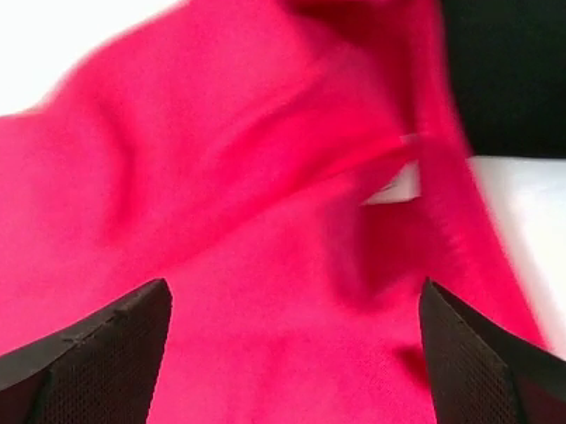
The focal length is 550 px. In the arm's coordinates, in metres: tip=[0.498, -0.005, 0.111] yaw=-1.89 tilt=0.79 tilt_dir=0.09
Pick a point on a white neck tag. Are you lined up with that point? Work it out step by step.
White neck tag: at (395, 186)
Where the gripper would land if lowered vertically: (374, 239)
Error right in the image ~ 0.005 m
Error up in the image ~ 0.022 m
Image right, in the arm's axes = (cos(yaw), sin(yaw)) = (cos(-1.89), sin(-1.89)) = (-0.314, -0.949)
Image up, in the arm's axes = (-sin(yaw), cos(yaw)) = (0.949, -0.314)
Move = error right * image right + error up * image up = 0.005 * (-0.314, -0.949) + 0.022 * (0.949, -0.314) = (0.019, -0.012) m
Goal = tip + move = (0.498, -0.005) + (0.019, -0.012) = (0.517, -0.017) m
Length of the move = sqrt(0.019**2 + (-0.012)**2) = 0.022 m
Lined up (within 0.02 m)? 0.022 >= 0.02, so no
